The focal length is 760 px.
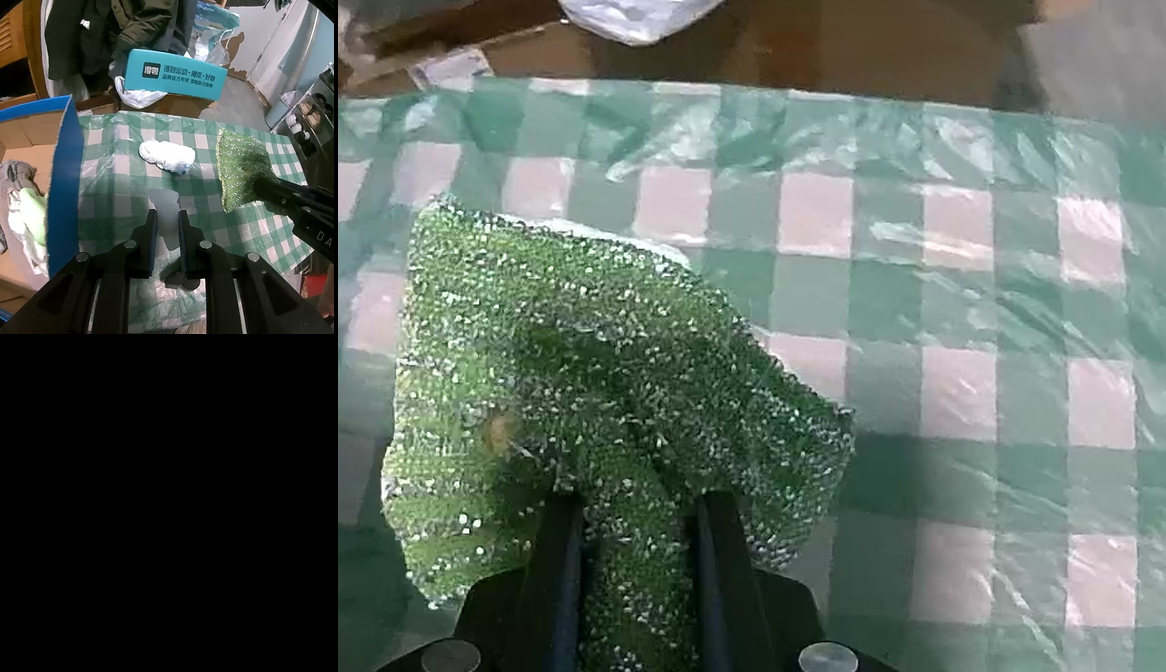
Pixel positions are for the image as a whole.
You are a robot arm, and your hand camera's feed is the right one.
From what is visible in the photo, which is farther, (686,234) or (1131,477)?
(686,234)

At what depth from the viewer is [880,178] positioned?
1.041 feet

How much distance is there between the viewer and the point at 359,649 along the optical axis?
23.3 cm

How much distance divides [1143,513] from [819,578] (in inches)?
5.19

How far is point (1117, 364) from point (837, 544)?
0.448 ft

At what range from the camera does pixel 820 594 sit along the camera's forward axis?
0.261 metres

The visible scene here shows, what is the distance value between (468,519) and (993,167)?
26.5 cm

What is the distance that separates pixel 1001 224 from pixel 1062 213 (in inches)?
1.16

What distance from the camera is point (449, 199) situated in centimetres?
31.1

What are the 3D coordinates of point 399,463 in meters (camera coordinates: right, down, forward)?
(-0.065, 0.024, 0.130)

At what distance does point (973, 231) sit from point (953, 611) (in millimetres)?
153

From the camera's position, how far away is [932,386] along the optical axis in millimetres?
291

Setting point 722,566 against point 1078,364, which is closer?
point 722,566

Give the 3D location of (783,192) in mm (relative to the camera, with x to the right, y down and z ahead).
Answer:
(14, -60, 318)

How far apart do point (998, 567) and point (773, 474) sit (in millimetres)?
166

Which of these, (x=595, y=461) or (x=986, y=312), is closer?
(x=595, y=461)

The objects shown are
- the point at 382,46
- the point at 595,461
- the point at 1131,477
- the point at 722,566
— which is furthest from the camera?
the point at 382,46

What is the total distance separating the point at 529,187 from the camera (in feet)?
1.044

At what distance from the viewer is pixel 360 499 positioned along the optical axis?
0.841 feet

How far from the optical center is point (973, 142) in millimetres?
316

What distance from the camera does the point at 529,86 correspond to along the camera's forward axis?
332 mm

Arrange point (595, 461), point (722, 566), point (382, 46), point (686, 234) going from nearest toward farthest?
1. point (722, 566)
2. point (595, 461)
3. point (686, 234)
4. point (382, 46)

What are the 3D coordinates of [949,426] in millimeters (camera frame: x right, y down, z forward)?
(76, 34, 286)
